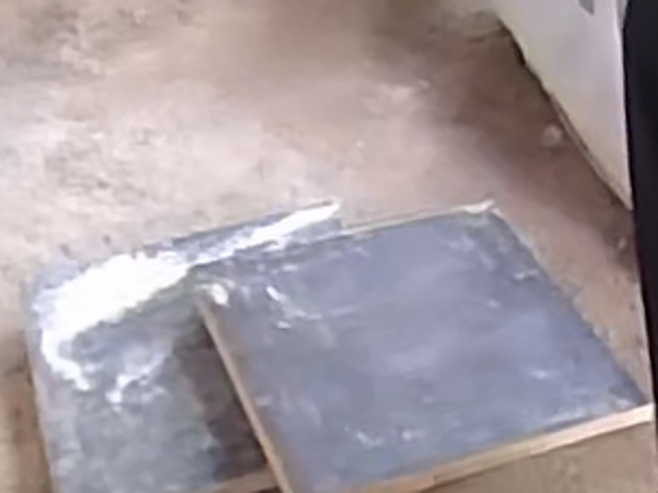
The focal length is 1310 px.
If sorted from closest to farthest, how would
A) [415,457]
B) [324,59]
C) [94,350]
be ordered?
[415,457] < [94,350] < [324,59]

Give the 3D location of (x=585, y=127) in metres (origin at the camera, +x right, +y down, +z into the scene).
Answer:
(0.200, -0.093, 1.014)

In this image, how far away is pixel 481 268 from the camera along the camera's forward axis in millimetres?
972

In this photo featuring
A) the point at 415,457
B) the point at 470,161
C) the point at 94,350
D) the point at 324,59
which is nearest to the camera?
the point at 415,457

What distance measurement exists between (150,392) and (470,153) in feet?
1.188

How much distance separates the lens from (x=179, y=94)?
3.994 ft

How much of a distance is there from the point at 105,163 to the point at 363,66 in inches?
9.79

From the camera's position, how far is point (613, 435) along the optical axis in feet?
2.831

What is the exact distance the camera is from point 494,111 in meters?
1.129

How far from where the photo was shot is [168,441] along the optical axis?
0.870 m

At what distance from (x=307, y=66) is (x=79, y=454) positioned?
481 mm

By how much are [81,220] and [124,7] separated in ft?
1.027

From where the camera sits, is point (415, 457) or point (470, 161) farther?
point (470, 161)

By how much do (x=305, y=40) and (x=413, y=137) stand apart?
19.3 centimetres

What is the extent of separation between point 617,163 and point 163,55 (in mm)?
484

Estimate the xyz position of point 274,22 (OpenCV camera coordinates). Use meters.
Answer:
(-0.052, -0.218, 1.290)

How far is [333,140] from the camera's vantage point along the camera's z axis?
113.0cm

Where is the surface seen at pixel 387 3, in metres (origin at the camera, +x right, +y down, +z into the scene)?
(0.058, -0.238, 1.289)

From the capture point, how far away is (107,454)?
0.867 metres

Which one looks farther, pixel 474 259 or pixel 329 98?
pixel 329 98

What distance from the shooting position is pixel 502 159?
3.592 ft

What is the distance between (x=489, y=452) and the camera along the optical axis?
2.720ft
